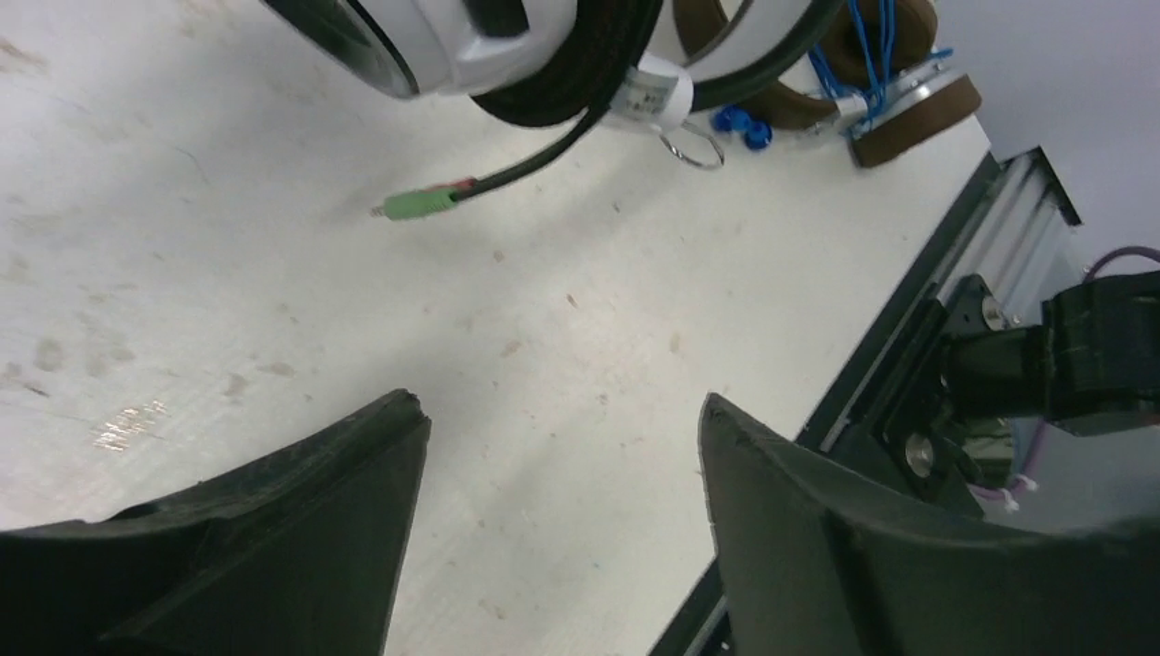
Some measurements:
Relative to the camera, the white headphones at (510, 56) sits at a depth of 10.9 cm.
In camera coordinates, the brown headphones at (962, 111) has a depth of 38.8 cm.
